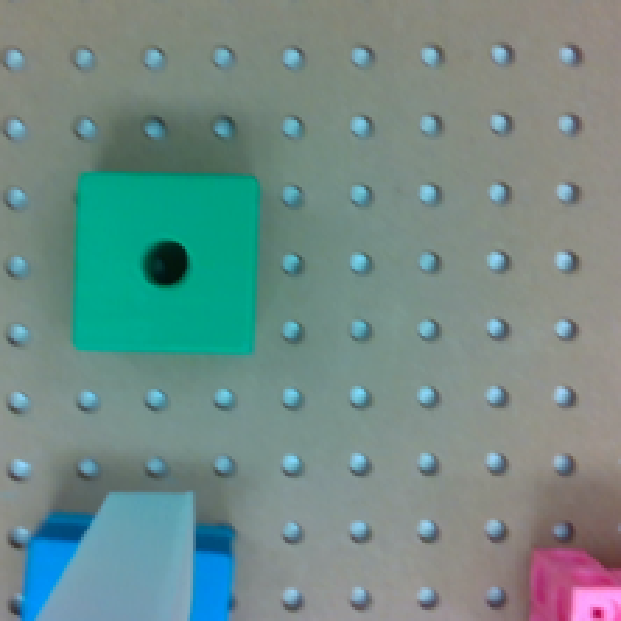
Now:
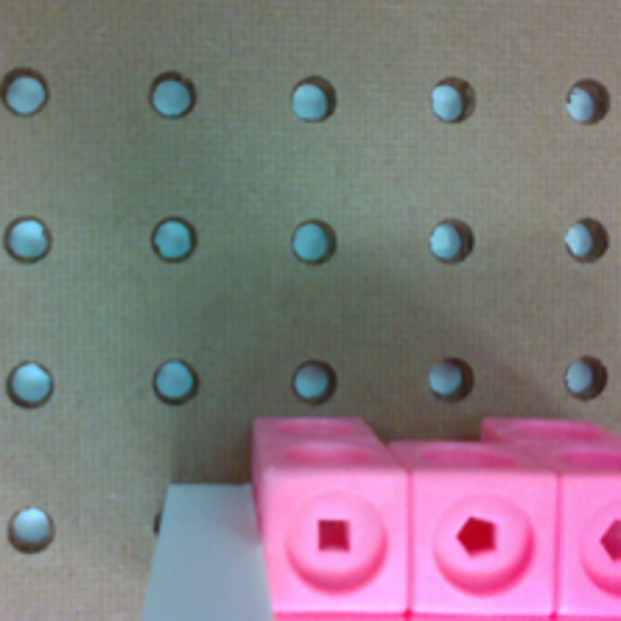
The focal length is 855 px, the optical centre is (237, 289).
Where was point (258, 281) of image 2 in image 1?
[536, 483]
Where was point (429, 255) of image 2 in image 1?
[620, 470]
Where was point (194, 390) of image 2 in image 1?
[504, 533]
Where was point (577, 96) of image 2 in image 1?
out of view
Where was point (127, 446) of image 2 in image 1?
[473, 561]
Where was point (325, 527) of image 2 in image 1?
[594, 611]
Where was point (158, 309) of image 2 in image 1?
[488, 496]
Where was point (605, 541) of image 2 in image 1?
out of view
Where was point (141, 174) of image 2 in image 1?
[480, 434]
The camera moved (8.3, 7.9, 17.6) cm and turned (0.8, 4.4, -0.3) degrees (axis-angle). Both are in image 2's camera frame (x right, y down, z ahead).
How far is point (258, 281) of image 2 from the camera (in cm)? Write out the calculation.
Same point in image 1: (536, 483)
Lens distortion: small
Corrected for the turn = (536, 483) rotated by (-0.8, -4.4, 0.3) degrees = (464, 492)
Parallax in y = 492 - 281 = 211 px
Pixels from centre = 492 - 289 = 203 px
Depth = (focal length * move down - pixels from centre * move ahead) / parallax = (855 * 7.9 - 203 * 17.6) / 211 = (6754.5 - 3572.8) / 211 = 3181.7 / 211 = 15.1 cm
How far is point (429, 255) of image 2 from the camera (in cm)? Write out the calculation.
Same point in image 1: (620, 470)
Lens distortion: small
Corrected for the turn = (620, 470) rotated by (-0.8, -4.4, 0.3) degrees = (544, 479)
Parallax in y = 479 - 255 = 224 px
Pixels from centre = 479 - 289 = 190 px
Depth = (focal length * move down - pixels from centre * move ahead) / parallax = (855 * 7.9 - 190 * 17.6) / 224 = (6754.5 - 3344) / 224 = 3410.5 / 224 = 15.2 cm
